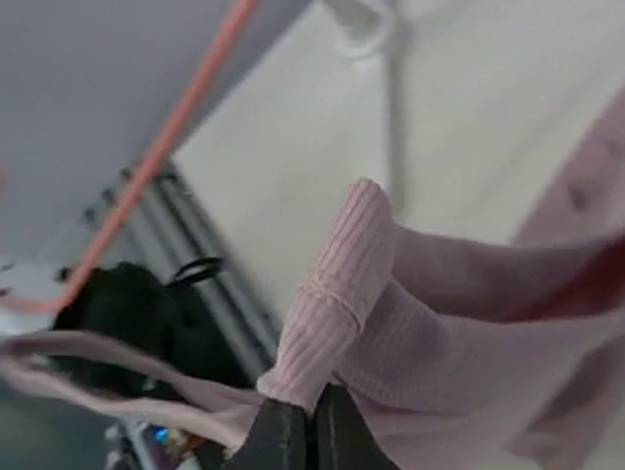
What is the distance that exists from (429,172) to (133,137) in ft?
1.219

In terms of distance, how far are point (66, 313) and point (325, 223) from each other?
217 millimetres

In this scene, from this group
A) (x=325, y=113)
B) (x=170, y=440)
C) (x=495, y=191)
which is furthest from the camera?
(x=325, y=113)

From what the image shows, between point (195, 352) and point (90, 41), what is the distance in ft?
1.128

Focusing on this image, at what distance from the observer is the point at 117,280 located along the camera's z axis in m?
0.553

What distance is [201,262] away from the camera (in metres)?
0.708

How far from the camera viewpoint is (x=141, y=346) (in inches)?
21.37

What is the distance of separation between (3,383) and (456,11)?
0.577 m

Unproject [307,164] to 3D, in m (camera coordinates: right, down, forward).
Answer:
(-0.004, -0.060, 0.697)

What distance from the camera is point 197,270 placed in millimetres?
710

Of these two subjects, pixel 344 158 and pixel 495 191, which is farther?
pixel 344 158

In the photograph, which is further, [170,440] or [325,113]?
[325,113]

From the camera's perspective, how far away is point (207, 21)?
81.5cm

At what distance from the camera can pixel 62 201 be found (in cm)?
85.5

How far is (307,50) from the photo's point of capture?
774 mm

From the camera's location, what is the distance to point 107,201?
863 mm

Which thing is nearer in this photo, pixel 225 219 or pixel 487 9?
pixel 487 9

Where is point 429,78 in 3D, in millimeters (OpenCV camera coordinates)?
(95, -126, 656)

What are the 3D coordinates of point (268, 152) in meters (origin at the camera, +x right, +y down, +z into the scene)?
(-0.040, -0.074, 0.737)

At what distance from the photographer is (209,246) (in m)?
0.729

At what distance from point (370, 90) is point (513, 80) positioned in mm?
118

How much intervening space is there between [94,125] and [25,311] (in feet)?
1.118

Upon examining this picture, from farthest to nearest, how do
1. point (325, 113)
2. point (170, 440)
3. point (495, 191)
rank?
point (325, 113)
point (170, 440)
point (495, 191)
